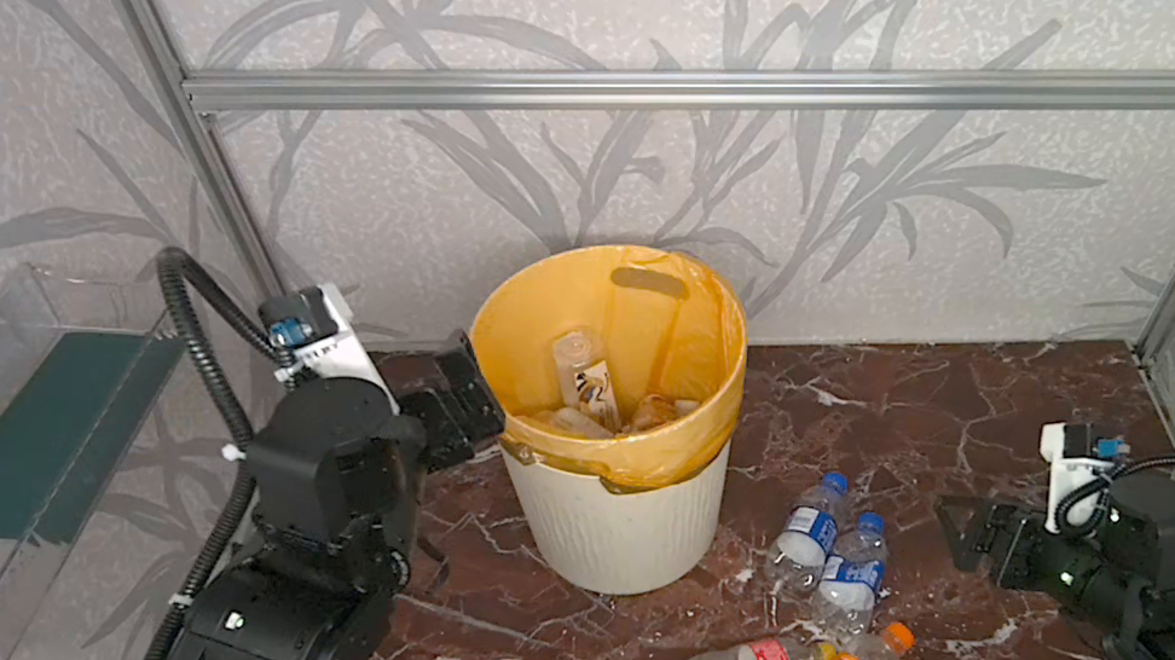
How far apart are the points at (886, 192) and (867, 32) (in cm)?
20.9
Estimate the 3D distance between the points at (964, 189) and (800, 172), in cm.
20.4
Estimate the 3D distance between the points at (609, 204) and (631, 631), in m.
0.52
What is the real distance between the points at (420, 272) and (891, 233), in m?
0.62
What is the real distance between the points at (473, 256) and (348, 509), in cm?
75.7
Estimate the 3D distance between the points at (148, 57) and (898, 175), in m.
0.82
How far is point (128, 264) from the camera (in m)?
0.91
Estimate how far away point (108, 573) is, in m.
0.88
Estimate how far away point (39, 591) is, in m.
0.62
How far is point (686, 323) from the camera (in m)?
0.94
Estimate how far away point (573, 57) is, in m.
0.95
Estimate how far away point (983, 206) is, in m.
1.11
